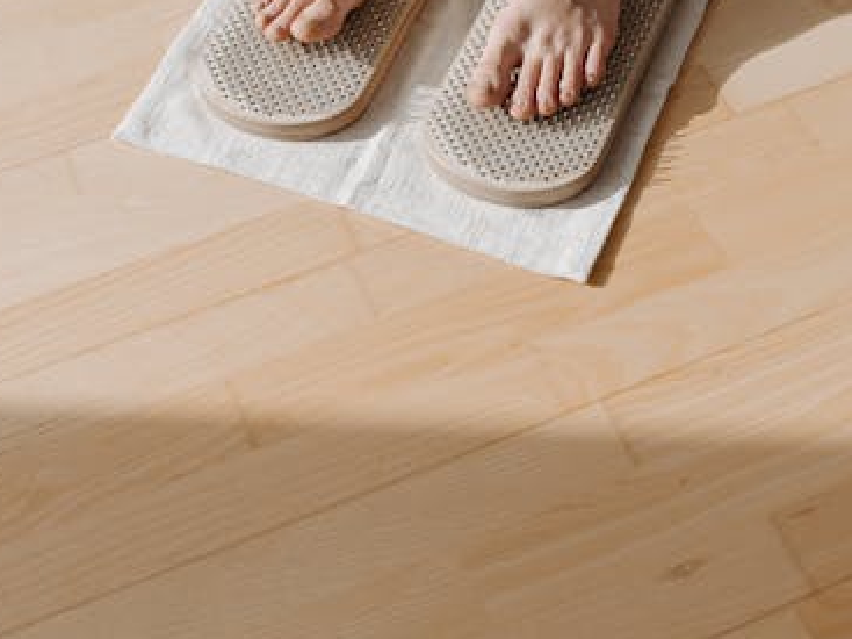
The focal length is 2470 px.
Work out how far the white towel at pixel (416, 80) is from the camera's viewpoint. 1.94 meters
